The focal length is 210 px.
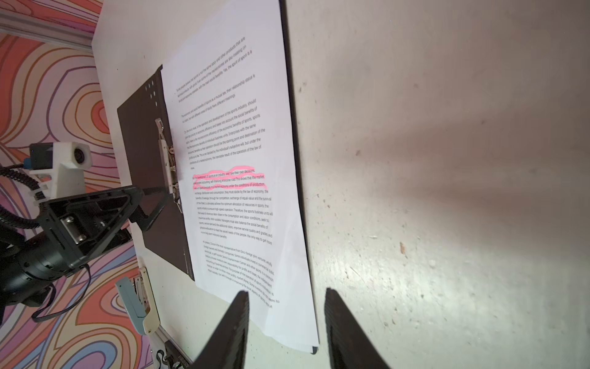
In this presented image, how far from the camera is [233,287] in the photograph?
265 millimetres

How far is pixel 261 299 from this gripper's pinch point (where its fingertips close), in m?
0.154

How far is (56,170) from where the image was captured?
0.257 m

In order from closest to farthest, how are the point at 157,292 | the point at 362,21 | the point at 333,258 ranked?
1. the point at 362,21
2. the point at 333,258
3. the point at 157,292

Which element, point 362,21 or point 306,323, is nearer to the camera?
point 362,21

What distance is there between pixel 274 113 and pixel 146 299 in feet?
1.988

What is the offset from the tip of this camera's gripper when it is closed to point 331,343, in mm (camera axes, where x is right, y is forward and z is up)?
(20, -11, -10)

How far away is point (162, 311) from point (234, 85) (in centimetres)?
56.0

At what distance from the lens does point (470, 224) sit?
0.346 feet

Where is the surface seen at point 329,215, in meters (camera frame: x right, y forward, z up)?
(0.034, 0.158, -0.022)

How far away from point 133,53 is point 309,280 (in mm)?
442

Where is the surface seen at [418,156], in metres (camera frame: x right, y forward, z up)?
(0.075, 0.115, 0.014)

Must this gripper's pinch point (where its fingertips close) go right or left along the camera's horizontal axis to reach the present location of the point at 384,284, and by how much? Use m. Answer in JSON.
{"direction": "right", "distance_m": 0.068}

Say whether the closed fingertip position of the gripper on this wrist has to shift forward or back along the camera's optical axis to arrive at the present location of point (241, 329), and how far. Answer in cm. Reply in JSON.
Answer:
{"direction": "back", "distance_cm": 1.9}

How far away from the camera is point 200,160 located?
0.267m

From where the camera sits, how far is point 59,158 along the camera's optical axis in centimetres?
25.8

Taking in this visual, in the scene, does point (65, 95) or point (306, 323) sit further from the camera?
point (65, 95)

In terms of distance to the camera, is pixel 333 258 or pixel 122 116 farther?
pixel 122 116

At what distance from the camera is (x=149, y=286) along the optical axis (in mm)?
538

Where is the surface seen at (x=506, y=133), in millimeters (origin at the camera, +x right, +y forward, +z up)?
(99, 92, 21)

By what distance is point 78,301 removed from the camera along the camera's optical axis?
527 mm

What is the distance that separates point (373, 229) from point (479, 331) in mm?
70

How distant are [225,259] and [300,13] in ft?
0.830

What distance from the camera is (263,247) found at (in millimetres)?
212

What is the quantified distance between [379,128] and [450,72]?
3.9 centimetres

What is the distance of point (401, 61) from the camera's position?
0.371 ft

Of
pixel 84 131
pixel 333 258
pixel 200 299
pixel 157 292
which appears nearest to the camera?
pixel 333 258
